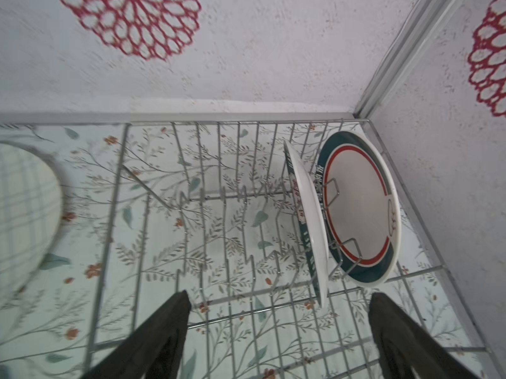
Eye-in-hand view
Question: In the image, to point at the dish rack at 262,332, up or down for the end effector?
A) up B) down
Answer: B)

Question: Side of the dish rack with respect to the end effector: left or right?
A) left B) right
Answer: A)

Question: Is the gap between the fingertips and the plate at 360,201 smaller than 9 centimeters?
A) Yes B) No
Answer: B)

Question: Would the hand remain short of the dish rack following a 6 centimeters forward move along its axis?
A) No B) Yes
Answer: B)

